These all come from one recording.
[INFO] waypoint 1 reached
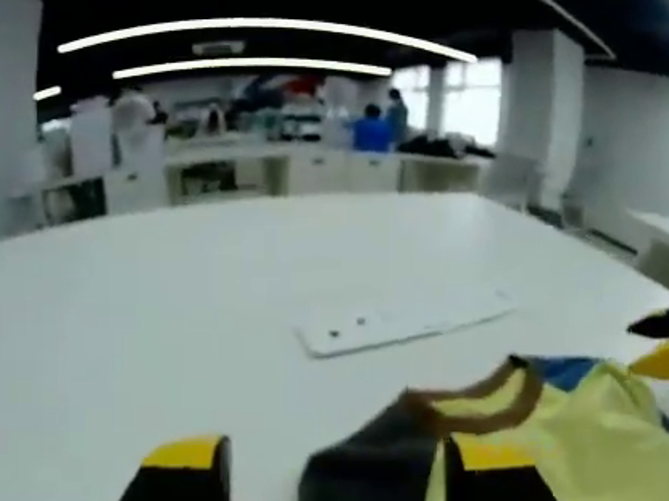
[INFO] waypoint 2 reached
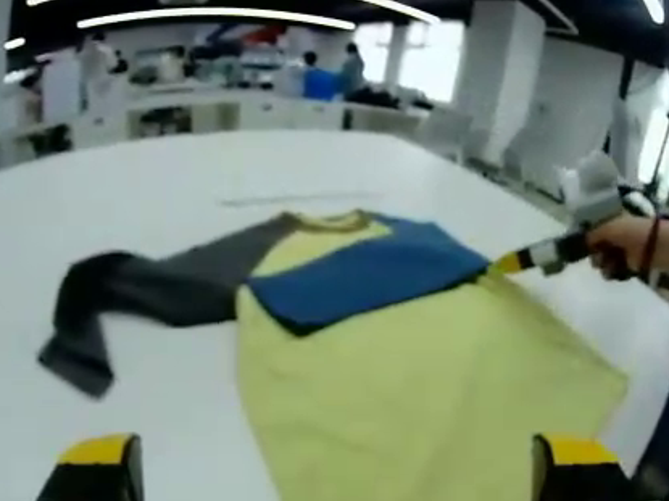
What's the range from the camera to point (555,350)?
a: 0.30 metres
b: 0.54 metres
a
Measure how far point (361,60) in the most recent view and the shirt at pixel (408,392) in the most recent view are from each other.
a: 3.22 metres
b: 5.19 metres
b
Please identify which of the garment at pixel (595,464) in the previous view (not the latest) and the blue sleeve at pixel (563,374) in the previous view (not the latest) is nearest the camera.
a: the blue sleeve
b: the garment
b
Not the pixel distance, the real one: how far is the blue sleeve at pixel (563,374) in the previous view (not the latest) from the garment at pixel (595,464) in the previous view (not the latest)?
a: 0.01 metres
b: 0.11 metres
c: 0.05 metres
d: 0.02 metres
b
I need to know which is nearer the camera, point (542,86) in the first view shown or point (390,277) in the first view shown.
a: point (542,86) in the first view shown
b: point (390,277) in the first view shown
b
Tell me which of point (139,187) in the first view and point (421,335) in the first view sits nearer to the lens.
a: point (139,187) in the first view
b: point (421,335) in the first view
b
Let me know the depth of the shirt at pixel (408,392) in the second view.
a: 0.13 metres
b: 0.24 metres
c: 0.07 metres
b
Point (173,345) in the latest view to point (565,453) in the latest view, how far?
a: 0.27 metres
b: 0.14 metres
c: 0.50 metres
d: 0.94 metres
a
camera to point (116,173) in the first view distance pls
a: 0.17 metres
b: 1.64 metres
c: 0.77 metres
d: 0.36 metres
b
